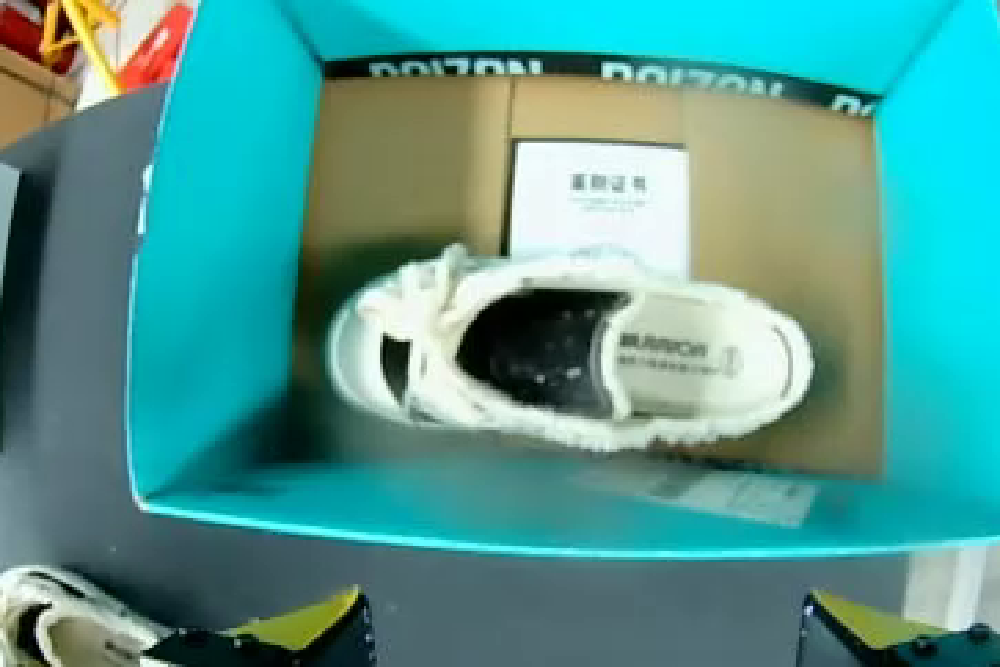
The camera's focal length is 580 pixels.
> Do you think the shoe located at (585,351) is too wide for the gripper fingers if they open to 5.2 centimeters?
yes
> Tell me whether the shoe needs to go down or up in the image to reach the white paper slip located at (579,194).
up
